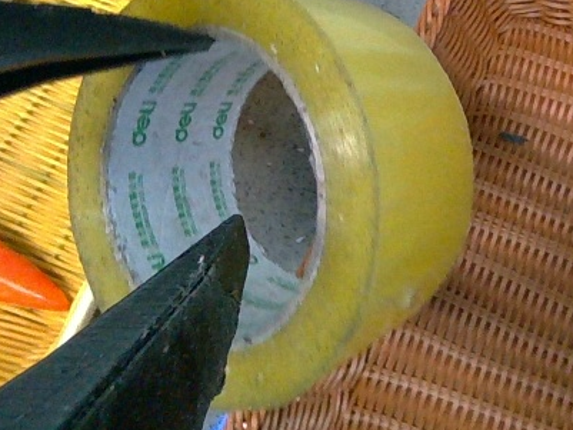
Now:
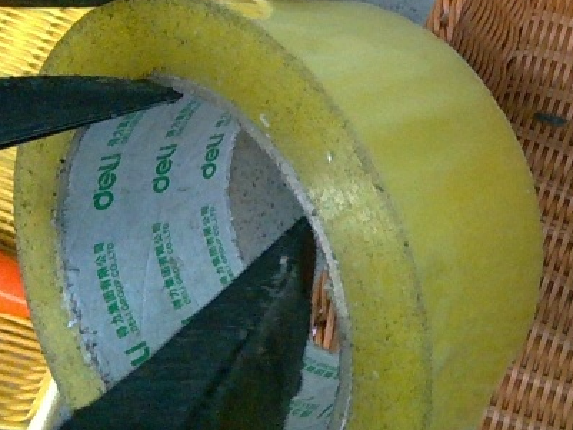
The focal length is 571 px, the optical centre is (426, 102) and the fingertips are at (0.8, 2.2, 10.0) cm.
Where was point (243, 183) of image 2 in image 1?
[244, 148]
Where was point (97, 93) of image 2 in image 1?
[160, 28]
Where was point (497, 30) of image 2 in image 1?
[467, 60]
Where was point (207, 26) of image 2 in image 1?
out of view
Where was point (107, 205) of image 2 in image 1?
[141, 143]
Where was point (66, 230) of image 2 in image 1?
[110, 157]
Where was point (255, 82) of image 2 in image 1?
[270, 24]
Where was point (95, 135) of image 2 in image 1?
[142, 79]
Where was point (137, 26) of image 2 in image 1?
out of view
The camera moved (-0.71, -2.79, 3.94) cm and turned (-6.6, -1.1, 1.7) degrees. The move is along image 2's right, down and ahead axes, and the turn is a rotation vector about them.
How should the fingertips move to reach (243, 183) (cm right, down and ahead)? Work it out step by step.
Match in image 1: (244, 148)
Lens distortion: small
Without the rotation = (244, 148) rotated by (6.6, 1.1, -1.7) degrees = (257, 87)
Disparity in y = 87 - 183 = -96 px
Pixels from centre = 87 - 102 = -15 px
Depth = (focal length * move down - pixels from centre * move ahead) / disparity = (571 * (-2.79) - (-15) * 3.94) / (-96) = (-1593.09 - (-59.1)) / (-96) = -1533.99 / (-96) = 16.0 cm
Right of the camera = (x - centre x) * depth / focal length = (243 - 426) * 16.0 / 571 = -5.1 cm
Down from the camera = (y - centre y) * depth / focal length = (183 - 102) * 16.0 / 571 = 2.3 cm
Offset = (right, down, depth) - fingertips = (-5.1, 2.3, 16.0) - (0.8, 2.2, 10.0) = (-5.9, 0.1, 6.0) cm
Would closing now pinch that exact spot? no
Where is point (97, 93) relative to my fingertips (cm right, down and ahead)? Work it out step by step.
Match in image 1: (160, 28)
Lens distortion: small
Without the rotation = (160, 28) rotated by (6.6, 1.1, -1.7) degrees = (165, -31)
Disparity in y = -31 - 93 = -124 px
Pixels from centre = -31 - 102 = -133 px
Depth = (focal length * move down - pixels from centre * move ahead) / disparity = (571 * (-2.79) - (-133) * 3.94) / (-124) = (-1593.09 - (-524.02)) / (-124) = -1069.07 / (-124) = 8.6 cm
Right of the camera = (x - centre x) * depth / focal length = (97 - 426) * 8.6 / 571 = -5.0 cm
Down from the camera = (y - centre y) * depth / focal length = (93 - 102) * 8.6 / 571 = -0.1 cm
Offset = (right, down, depth) - fingertips = (-5.0, -0.1, 8.6) - (0.8, 2.2, 10.0) = (-5.8, -2.3, -1.4) cm
Would closing now pinch that exact spot? no
